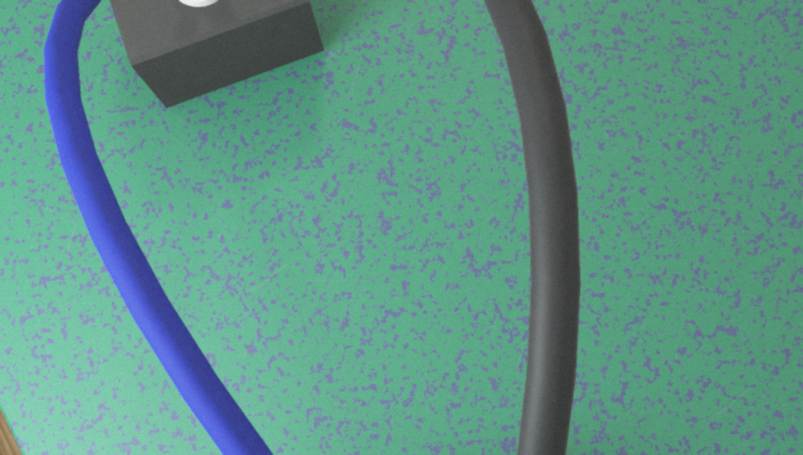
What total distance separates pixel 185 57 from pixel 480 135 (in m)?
0.151

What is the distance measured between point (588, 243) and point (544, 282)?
297 mm

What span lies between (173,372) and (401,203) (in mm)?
276

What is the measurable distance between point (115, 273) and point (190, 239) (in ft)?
0.863

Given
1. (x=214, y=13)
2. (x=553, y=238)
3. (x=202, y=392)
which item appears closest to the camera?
(x=553, y=238)

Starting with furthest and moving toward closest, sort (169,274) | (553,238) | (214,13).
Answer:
(169,274)
(214,13)
(553,238)

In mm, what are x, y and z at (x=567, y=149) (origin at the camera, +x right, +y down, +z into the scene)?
(35, -16, 209)

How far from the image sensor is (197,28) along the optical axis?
0.455 m

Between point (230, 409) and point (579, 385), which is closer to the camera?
point (230, 409)

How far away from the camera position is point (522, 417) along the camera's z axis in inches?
8.27

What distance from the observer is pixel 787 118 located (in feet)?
1.649

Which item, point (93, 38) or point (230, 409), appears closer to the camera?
point (230, 409)

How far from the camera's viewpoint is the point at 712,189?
497 mm

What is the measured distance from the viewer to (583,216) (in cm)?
49.6

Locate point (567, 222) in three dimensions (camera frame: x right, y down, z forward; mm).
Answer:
(34, -1, 204)

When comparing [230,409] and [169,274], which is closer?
[230,409]

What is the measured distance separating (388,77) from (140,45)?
0.128 metres

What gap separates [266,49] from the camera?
0.491 metres

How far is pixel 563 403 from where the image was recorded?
0.672 ft

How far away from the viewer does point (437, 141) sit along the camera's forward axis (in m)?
0.507

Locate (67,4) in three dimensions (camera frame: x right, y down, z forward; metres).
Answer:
(-0.105, -0.070, 0.313)

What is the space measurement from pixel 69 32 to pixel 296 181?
0.711 feet

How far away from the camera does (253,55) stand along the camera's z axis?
491 mm
